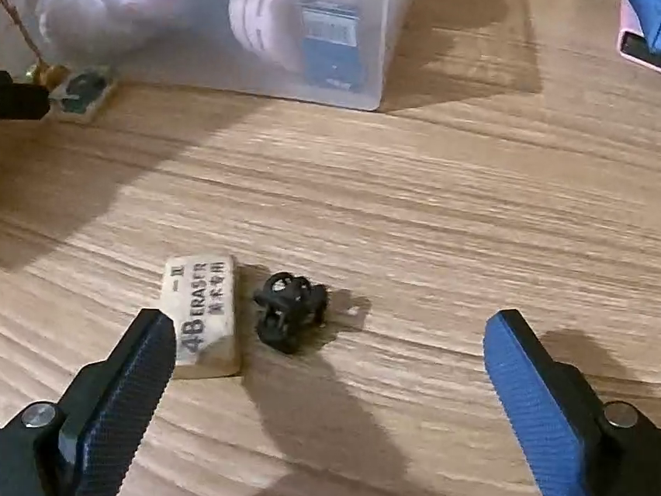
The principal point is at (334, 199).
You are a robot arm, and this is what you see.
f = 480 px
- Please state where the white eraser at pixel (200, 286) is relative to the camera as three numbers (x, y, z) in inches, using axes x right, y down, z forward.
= -1.5, 1.1, 5.6
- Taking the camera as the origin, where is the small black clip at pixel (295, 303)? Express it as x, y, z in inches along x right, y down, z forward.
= -0.4, 1.2, 5.3
